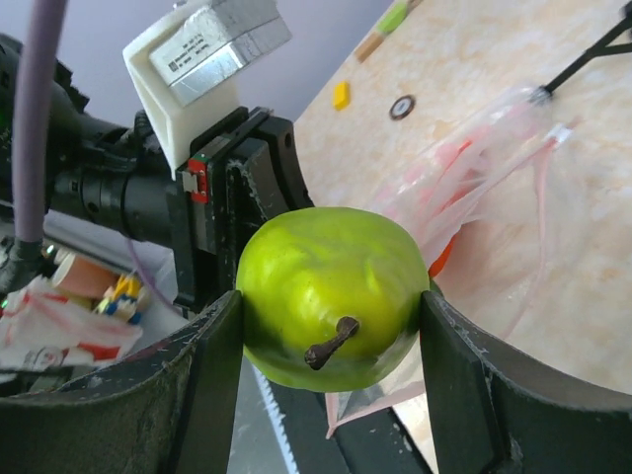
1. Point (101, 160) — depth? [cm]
around 21.8 centimeters
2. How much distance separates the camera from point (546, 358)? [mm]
around 313 millimeters
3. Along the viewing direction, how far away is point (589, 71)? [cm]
around 39.6 centimeters
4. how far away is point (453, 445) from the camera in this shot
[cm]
around 9.4 centimeters
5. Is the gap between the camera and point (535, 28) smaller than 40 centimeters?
no
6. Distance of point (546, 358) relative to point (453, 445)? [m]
around 0.267 meters
